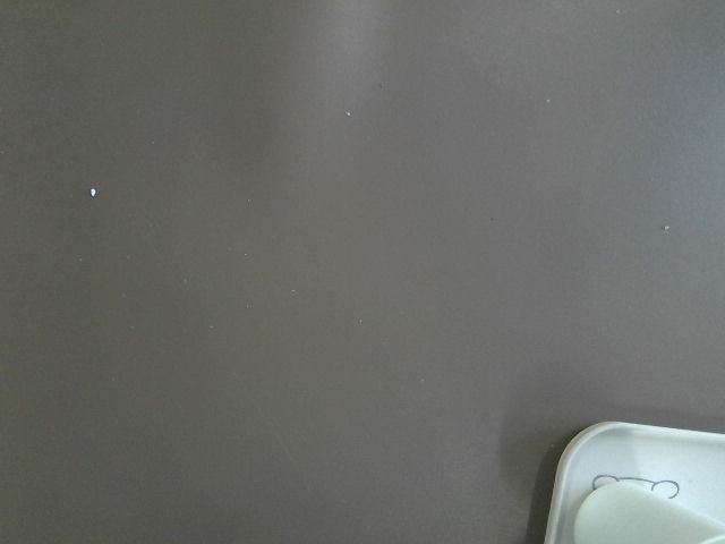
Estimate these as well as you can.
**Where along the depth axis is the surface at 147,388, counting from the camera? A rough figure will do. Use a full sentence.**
The z-distance from the camera to the surface at 147,388 is 28 centimetres.

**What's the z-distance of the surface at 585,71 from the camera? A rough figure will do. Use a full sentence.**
From the lens, the surface at 585,71 is about 31 centimetres away.

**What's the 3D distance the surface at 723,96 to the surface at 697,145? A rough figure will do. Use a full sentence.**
The real-world distance between the surface at 723,96 and the surface at 697,145 is approximately 3 centimetres.

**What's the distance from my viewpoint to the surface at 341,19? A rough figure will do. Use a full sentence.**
Along the camera's viewing axis, the surface at 341,19 is 28 centimetres out.

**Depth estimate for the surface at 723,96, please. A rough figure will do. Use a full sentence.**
The depth of the surface at 723,96 is 32 centimetres.

